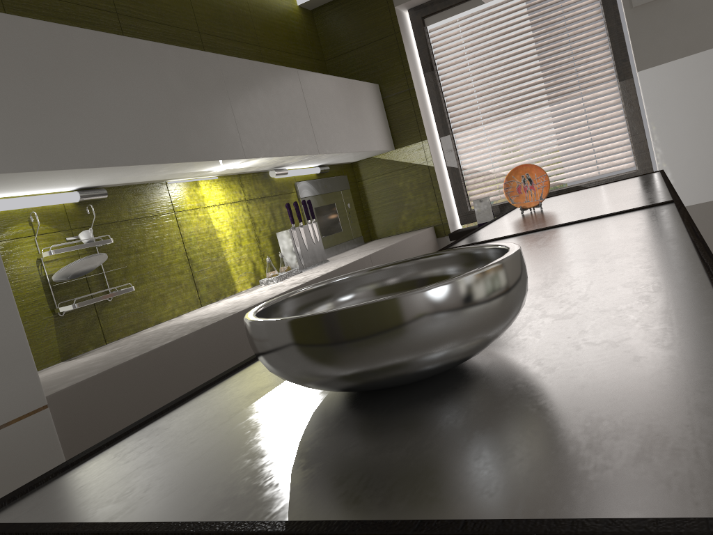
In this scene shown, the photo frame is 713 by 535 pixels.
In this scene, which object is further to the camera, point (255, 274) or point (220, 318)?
point (255, 274)

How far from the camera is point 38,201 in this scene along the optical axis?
1977 millimetres

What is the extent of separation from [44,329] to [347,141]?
1.95 metres

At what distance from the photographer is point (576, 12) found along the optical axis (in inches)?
143

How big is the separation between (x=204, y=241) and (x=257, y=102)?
0.65m

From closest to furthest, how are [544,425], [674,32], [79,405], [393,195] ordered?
[544,425] → [79,405] → [674,32] → [393,195]

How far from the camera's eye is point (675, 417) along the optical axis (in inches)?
16.0

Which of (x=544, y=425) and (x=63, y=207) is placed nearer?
(x=544, y=425)

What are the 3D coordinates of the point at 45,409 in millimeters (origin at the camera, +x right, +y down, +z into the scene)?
(-705, 323, 1400)

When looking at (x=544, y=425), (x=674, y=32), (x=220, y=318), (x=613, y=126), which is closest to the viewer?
(x=544, y=425)

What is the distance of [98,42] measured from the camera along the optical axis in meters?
1.93

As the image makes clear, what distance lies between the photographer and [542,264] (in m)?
1.15

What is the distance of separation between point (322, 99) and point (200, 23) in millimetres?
694

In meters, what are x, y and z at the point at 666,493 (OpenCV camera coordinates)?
(0.16, 0.12, 0.32)

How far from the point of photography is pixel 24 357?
54.2 inches

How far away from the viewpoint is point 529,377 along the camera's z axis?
0.56 meters

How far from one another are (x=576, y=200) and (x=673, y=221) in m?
1.25

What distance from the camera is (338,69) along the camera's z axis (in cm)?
410

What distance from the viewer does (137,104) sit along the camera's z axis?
6.66 feet

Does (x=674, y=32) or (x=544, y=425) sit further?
(x=674, y=32)

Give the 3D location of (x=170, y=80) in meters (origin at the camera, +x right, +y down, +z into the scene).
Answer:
(-0.66, -0.67, 2.20)

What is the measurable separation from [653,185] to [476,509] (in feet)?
7.00

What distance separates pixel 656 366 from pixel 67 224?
6.64 ft
